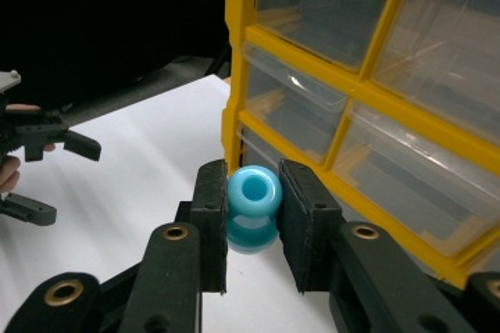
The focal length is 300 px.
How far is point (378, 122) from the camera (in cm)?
21.5
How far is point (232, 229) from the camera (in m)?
0.096
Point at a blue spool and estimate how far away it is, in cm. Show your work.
Pixel: (254, 192)
Edges: (252, 253), (255, 166)
Size in pixels = sqrt((255 - 252)^2 + (253 - 166)^2) = 87 px
True size: about 2.8 cm
Distance from the camera = focal length * true size / size in pixels = 300 * 2.8 / 87 = 9.7 cm
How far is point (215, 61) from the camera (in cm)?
164.0
